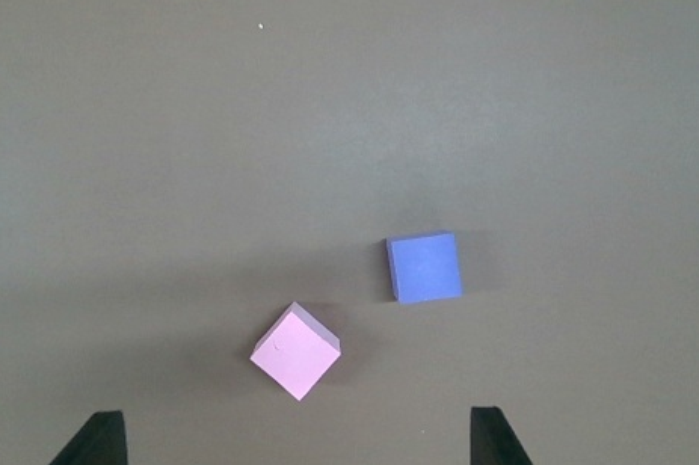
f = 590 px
is the pink block @ (298, 347) left of the jaws
Yes or no?
Answer:
Yes.
Estimate how much forward motion is left before the fingertips come level with the purple cube @ (426, 272).
Answer:
14.8 inches.
Robot self-check: advance 20 inches in gripper direction; still short of the pink block @ (298, 347)? Yes or no?
Answer:
No.
Relative to the gripper, is the purple cube @ (426, 272) on the left? Yes or no?
Answer:
No.
